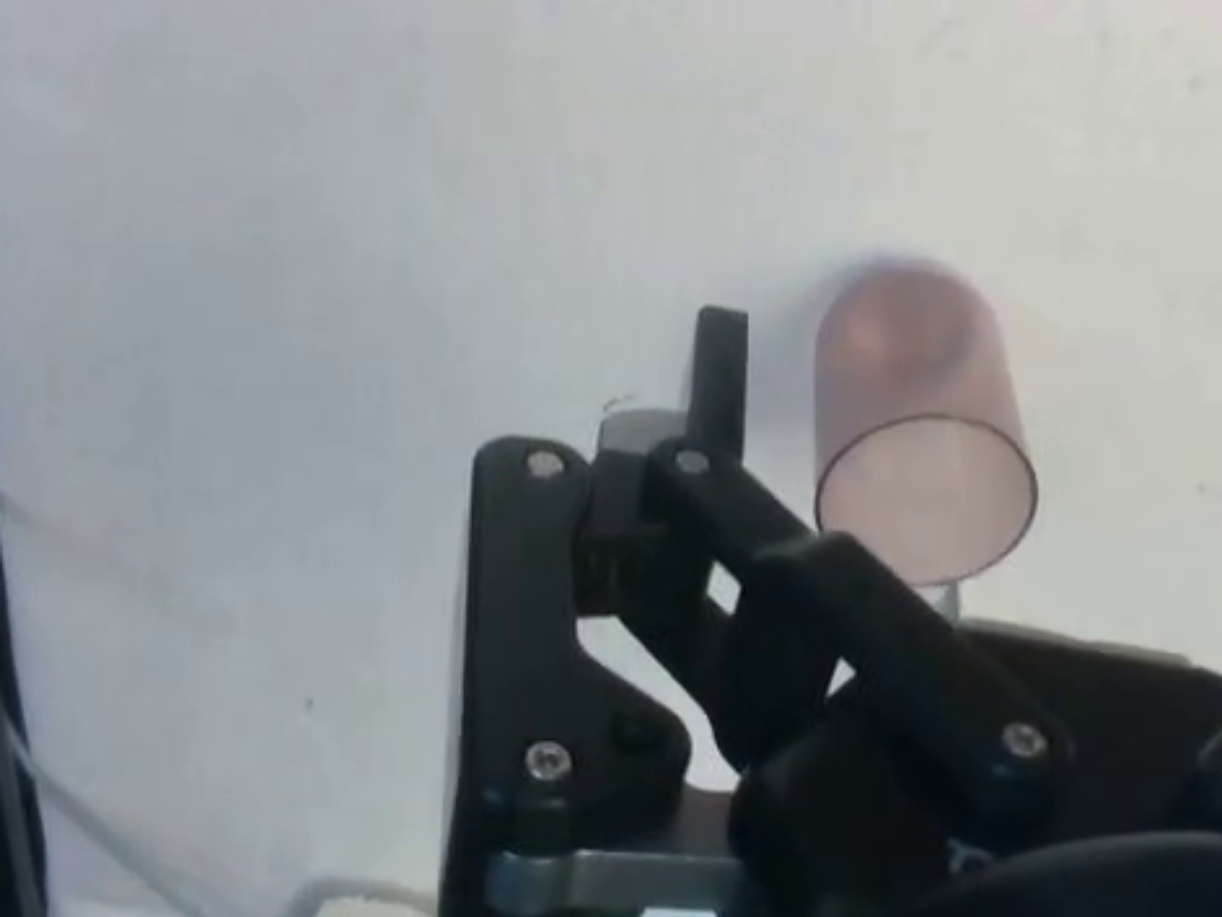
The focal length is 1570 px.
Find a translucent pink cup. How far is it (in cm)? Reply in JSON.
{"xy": [920, 431], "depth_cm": 46.4}
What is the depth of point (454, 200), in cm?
51.4
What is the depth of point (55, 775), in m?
0.71
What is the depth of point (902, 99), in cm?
49.0
